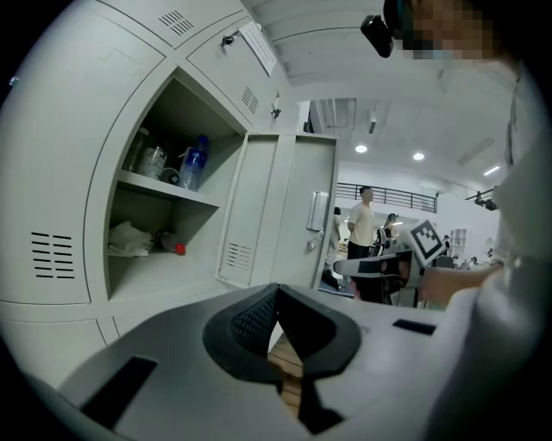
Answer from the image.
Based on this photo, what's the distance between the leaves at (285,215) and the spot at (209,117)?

about 34.6 cm

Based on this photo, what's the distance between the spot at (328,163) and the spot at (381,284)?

about 29.6 cm

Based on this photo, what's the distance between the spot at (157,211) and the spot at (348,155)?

about 704.2 cm

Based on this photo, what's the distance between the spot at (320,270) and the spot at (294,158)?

about 28.5 cm

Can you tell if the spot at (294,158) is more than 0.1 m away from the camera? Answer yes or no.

yes

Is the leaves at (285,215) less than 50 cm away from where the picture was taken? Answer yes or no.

yes

